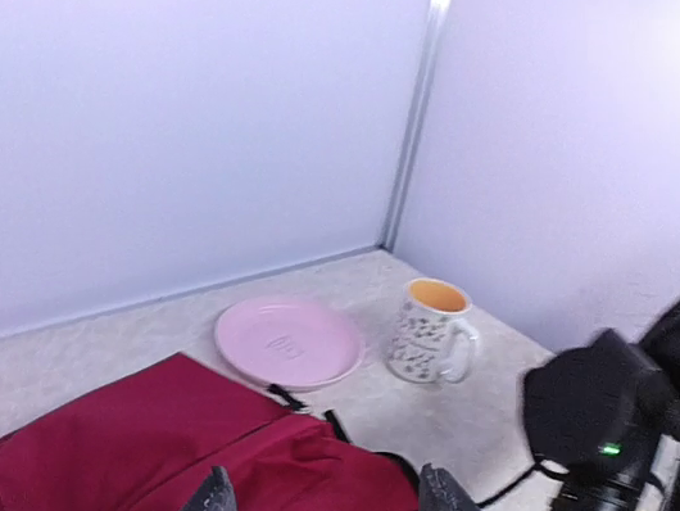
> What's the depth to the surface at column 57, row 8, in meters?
0.401 meters
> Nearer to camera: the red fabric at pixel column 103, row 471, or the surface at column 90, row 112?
the red fabric at pixel column 103, row 471
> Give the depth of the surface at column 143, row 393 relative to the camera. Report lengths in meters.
0.305 meters
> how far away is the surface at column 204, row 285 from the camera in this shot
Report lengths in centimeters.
73.6 centimeters
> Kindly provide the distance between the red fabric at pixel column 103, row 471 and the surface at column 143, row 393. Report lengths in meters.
0.077 meters
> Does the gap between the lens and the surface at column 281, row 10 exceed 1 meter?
no
